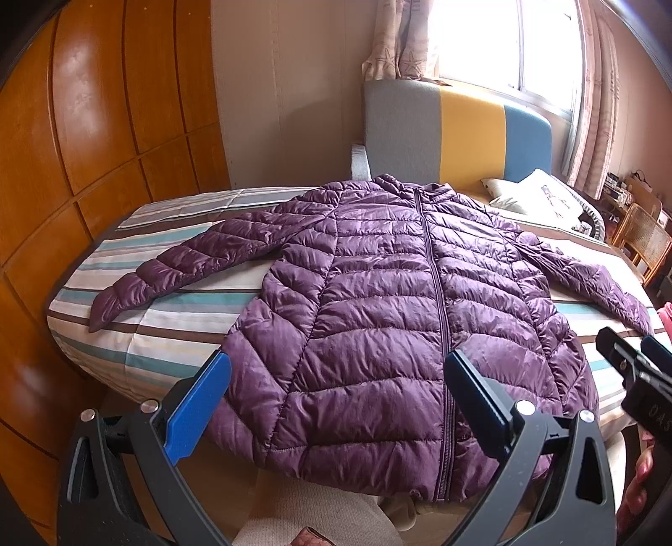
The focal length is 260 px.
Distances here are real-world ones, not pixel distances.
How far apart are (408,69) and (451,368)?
4.853ft

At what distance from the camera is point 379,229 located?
0.428 metres

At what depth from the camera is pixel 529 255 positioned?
0.382 m

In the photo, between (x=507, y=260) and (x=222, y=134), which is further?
(x=222, y=134)

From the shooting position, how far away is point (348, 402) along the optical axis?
0.212m

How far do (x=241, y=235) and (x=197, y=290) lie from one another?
126 millimetres

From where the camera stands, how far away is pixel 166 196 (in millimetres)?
1068

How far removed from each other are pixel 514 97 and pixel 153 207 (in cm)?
199.9

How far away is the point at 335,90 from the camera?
47.63 inches

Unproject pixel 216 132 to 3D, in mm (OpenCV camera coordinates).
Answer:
(-764, -952, 1354)

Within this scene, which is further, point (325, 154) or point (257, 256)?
point (325, 154)

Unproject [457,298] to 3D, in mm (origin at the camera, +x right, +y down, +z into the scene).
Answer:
(150, 23, 295)

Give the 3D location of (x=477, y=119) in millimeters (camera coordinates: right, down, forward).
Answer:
(710, -804, 974)

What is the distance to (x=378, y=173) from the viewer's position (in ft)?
3.903

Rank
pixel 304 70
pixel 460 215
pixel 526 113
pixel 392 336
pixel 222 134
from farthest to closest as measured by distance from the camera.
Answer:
1. pixel 222 134
2. pixel 304 70
3. pixel 526 113
4. pixel 460 215
5. pixel 392 336

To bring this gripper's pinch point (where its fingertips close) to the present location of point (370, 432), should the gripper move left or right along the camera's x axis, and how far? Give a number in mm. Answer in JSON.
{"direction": "right", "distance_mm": 30}

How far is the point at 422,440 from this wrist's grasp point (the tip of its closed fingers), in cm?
13.2

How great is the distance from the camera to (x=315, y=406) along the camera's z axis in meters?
0.214

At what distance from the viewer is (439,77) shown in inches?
42.98

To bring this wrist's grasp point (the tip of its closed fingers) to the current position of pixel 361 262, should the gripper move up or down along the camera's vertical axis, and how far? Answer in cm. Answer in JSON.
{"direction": "up", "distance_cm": 5.9}

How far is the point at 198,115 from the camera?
1.123 meters

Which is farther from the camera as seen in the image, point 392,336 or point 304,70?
point 304,70

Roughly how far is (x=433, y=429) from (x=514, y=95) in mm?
1865

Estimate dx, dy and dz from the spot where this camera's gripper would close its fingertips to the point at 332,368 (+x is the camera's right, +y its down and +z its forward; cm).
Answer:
(-0.3, 4.9, 10.6)

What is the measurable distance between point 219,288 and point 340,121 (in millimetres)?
1359

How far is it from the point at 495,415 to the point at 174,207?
0.853 metres

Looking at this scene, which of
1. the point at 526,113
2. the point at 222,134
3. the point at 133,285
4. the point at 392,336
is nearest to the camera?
the point at 392,336
